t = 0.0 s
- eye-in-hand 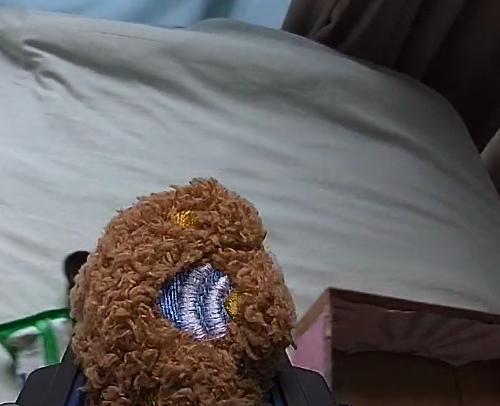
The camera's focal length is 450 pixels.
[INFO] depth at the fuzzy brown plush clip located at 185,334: 3 inches
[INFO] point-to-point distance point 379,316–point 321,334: 3 inches
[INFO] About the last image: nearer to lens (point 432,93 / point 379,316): point 379,316
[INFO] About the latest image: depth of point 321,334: 13 inches
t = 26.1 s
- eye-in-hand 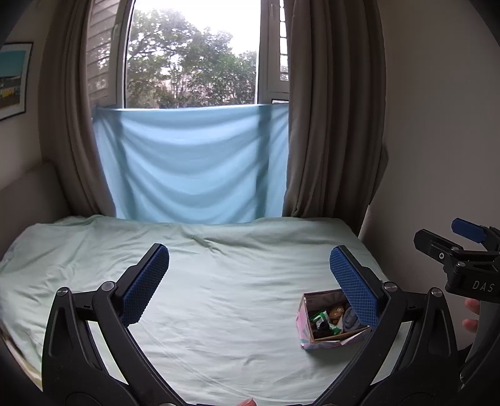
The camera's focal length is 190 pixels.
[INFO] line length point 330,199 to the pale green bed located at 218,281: 30 inches
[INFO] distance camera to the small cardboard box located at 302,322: 18 inches
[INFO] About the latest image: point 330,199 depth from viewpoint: 41 inches
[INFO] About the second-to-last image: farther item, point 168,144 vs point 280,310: point 168,144
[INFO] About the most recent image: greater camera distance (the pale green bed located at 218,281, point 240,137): point 240,137
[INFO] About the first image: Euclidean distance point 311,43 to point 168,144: 14 inches
